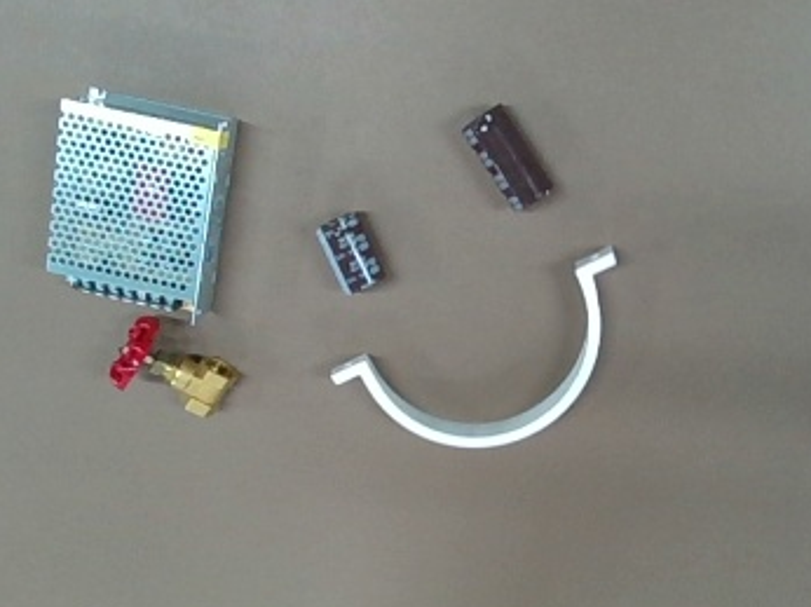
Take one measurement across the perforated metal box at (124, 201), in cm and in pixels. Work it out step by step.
Actual size ≈ 10.6 cm
Endpoints: (53, 191), (222, 216)
Size in the image = √((222 - 53)² + (216 - 191)²) = 171 px
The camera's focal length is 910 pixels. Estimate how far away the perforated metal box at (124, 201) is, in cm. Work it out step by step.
Distance = focal length · actual size / size in the image = 910 · 10.6 / 171 = 56.4 cm
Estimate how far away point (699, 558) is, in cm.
64.0
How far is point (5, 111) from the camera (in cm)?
58.4
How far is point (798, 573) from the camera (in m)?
0.64
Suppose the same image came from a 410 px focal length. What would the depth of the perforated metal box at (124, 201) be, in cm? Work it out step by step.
Distance = focal length · actual size / size in the image = 410 · 10.6 / 171 = 25.4 cm
